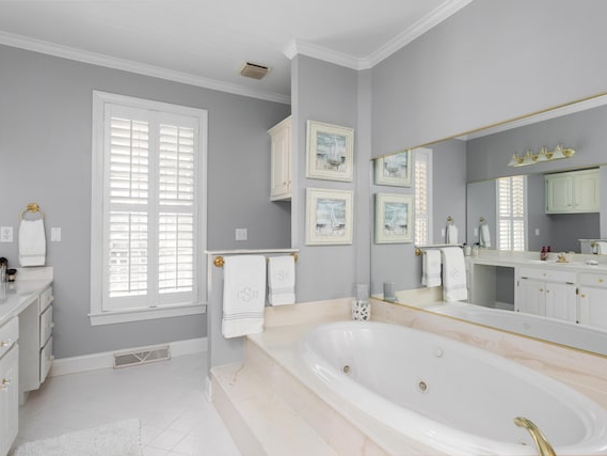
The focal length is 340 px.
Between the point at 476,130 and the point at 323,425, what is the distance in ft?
5.99

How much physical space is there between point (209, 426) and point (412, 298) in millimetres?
1640

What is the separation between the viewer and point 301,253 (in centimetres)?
267

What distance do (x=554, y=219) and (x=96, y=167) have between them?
3228 millimetres

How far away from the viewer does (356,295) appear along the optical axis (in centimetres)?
276

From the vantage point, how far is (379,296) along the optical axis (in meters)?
2.82

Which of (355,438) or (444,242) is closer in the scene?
(355,438)

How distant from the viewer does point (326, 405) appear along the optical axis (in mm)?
1435

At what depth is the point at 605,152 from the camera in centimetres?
160

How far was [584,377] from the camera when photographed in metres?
1.56

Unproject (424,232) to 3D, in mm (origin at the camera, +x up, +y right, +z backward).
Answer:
(-33, 906, -2552)

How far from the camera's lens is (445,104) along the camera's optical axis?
222 cm

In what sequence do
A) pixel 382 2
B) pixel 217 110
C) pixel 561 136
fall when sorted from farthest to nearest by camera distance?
pixel 217 110 > pixel 382 2 > pixel 561 136

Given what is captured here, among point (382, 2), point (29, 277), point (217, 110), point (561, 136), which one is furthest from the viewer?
point (217, 110)

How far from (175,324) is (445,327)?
7.61 ft

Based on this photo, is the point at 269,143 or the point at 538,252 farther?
the point at 269,143

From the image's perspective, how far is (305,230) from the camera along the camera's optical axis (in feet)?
8.72

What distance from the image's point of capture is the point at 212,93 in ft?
10.8

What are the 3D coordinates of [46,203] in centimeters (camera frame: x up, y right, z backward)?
(19, -203, -265)

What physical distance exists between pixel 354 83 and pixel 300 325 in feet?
6.67

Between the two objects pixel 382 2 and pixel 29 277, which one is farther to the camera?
pixel 29 277

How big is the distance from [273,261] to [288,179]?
0.88 m

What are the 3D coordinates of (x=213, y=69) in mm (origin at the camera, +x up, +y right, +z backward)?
(1421, -808, -3041)
